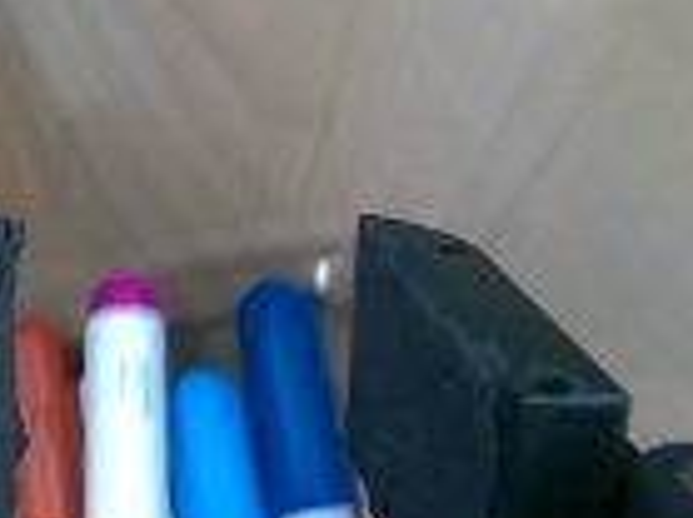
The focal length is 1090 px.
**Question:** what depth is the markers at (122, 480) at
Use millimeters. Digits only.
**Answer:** 192

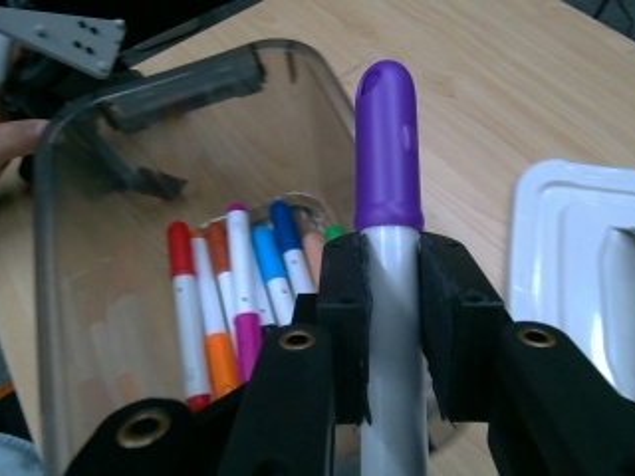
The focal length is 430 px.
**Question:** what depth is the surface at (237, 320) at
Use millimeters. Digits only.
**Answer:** 277

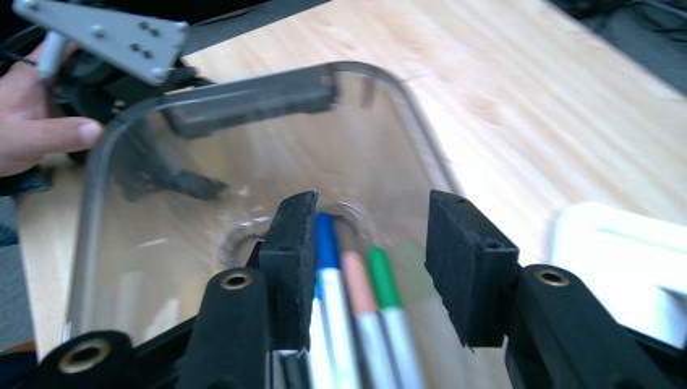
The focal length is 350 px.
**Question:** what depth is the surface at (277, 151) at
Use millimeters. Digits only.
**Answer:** 246

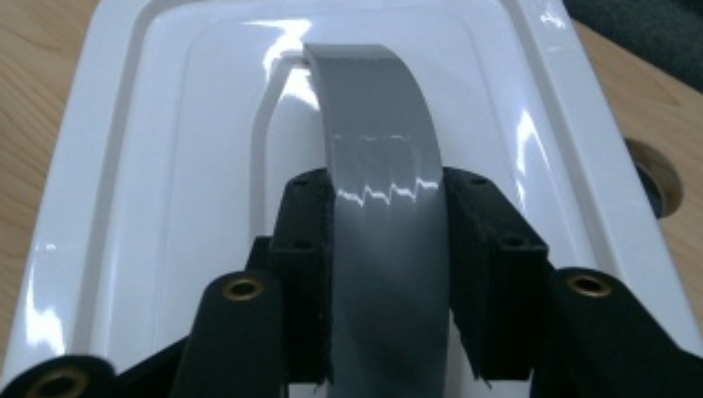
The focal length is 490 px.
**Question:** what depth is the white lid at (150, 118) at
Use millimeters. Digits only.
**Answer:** 212

